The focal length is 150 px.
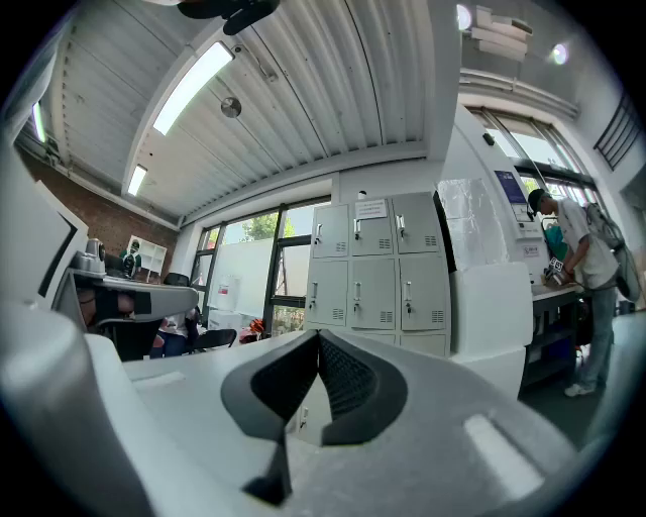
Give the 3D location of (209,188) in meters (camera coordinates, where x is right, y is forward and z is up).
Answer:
(-2.134, 2.419, 1.276)

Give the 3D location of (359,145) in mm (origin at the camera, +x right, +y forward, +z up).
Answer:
(487, 1669, 1378)

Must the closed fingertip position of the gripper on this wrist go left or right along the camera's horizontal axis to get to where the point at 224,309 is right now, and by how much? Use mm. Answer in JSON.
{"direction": "left", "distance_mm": 1088}

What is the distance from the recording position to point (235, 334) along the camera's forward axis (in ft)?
3.98

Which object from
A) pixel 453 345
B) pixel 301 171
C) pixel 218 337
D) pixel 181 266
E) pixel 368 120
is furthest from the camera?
pixel 181 266

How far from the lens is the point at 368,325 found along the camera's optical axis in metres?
0.82

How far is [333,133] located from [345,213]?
121.5cm

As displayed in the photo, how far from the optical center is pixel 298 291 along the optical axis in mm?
1952

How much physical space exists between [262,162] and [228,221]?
173.8 centimetres

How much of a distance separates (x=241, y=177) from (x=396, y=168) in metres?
2.32

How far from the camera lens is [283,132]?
1.53 m

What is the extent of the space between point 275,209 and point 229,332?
2.02 metres

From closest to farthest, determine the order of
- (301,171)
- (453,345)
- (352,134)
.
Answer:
1. (453,345)
2. (352,134)
3. (301,171)

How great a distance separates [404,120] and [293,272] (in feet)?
7.56

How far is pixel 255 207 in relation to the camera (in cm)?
256.0

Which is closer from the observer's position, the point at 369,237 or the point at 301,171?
the point at 369,237

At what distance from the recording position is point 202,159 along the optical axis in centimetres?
174.5

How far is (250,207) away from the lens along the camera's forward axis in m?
2.57

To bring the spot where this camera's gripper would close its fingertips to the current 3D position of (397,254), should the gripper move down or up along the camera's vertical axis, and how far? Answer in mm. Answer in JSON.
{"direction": "up", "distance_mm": 54}

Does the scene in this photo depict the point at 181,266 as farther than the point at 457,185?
Yes

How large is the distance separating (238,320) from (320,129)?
7.911 feet

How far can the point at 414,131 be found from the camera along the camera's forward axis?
4.406ft

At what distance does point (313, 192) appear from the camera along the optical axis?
214.4 cm

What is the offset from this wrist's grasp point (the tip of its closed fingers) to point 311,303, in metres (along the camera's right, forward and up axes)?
(-0.059, 0.890, -0.270)

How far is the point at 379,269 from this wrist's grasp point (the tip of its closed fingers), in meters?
0.87

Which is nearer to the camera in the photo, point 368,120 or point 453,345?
point 453,345

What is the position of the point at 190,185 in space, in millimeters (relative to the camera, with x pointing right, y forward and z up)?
(-2506, 2259, 1337)
